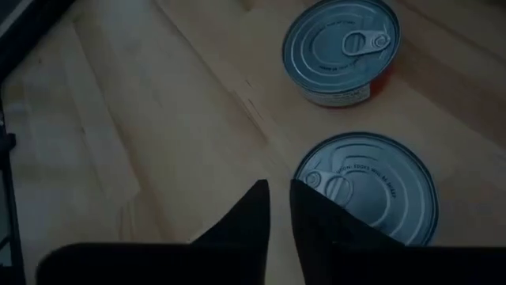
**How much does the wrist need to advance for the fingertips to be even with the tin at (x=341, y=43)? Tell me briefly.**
114 mm forward.

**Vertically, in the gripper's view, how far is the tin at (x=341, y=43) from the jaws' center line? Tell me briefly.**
It's 59 mm up.

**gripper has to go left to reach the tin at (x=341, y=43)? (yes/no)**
no

